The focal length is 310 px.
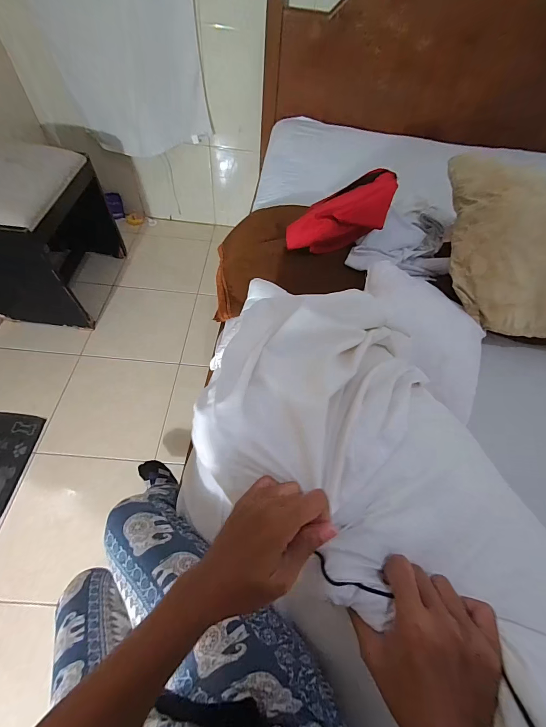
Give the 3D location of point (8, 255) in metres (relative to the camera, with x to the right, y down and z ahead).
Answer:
(-0.966, -0.396, 1.148)

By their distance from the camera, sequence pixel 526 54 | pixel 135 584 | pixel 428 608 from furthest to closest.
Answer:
pixel 526 54, pixel 135 584, pixel 428 608

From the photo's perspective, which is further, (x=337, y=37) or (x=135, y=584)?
(x=337, y=37)

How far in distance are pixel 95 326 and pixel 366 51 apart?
59.23 inches

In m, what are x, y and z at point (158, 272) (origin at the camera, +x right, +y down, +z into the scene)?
(-0.583, -0.465, 1.599)

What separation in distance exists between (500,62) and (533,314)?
3.209ft

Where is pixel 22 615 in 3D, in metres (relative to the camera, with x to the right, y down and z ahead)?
(-0.710, 0.715, 0.891)

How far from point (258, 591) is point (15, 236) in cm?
140.7

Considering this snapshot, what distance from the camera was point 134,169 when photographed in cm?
161.5

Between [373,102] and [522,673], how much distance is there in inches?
65.18

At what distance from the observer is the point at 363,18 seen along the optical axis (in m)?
1.069

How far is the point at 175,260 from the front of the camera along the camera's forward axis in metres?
1.657

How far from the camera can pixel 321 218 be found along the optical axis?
2.387 ft

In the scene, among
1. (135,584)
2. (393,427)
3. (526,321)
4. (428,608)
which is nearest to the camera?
(428,608)

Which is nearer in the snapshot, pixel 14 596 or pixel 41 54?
pixel 14 596

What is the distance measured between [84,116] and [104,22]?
35.8 centimetres

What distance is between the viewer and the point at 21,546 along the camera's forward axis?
0.959 meters

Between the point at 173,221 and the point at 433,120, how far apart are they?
133.8cm

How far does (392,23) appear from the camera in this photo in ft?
3.488

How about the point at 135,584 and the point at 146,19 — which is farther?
the point at 146,19

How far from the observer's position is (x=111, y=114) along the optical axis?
1.394 m

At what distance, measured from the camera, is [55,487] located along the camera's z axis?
1.052m

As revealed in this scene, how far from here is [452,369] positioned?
55.6 centimetres
